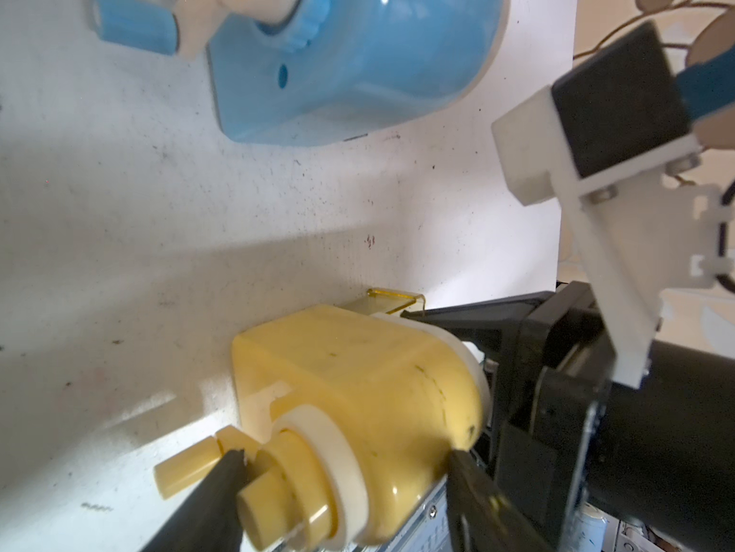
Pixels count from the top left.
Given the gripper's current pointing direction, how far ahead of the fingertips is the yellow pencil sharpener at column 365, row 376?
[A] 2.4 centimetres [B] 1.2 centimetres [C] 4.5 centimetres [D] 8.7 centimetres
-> [B]
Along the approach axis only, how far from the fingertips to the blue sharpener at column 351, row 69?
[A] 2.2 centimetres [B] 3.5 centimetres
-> [A]
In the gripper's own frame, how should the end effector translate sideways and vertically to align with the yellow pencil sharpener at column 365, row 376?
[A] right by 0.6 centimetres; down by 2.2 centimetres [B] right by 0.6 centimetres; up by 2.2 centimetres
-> [B]
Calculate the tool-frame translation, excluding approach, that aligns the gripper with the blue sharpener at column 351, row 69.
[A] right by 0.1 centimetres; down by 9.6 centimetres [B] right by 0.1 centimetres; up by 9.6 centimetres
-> [B]
